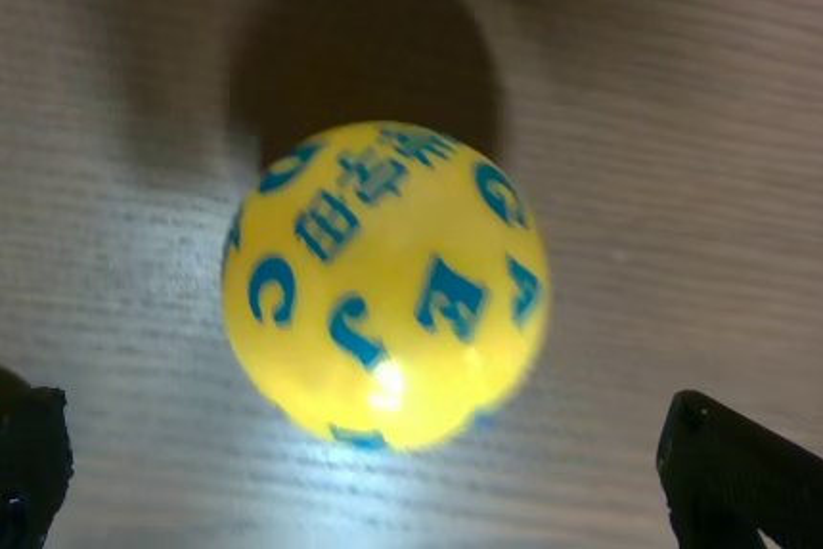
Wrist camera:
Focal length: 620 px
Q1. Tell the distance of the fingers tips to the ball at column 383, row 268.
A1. That's about 2.5 cm.

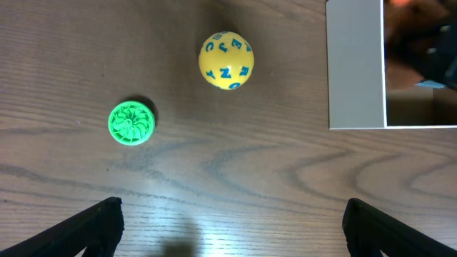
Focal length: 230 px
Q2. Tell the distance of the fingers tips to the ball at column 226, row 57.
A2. That's about 18.7 cm.

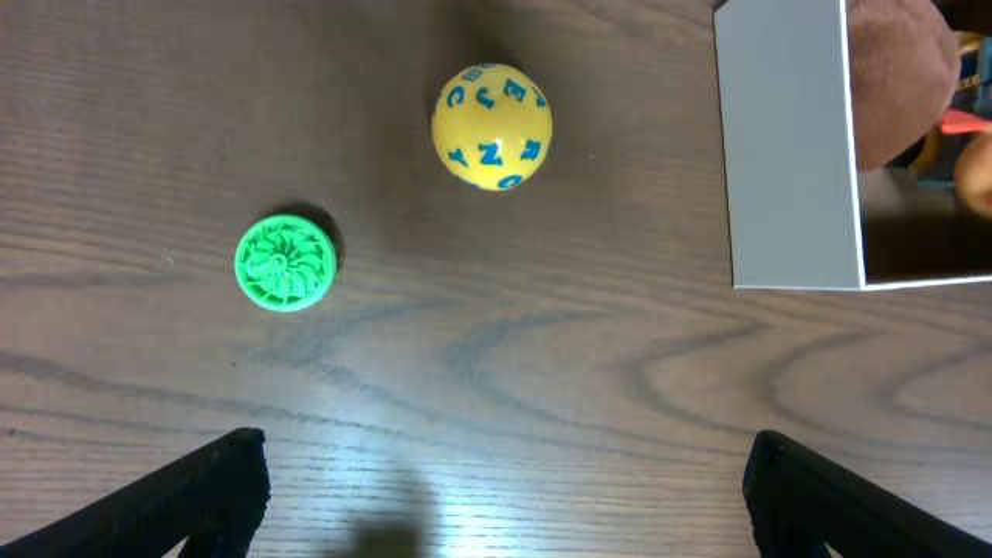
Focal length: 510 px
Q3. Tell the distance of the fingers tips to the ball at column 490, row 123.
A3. That's about 18.7 cm.

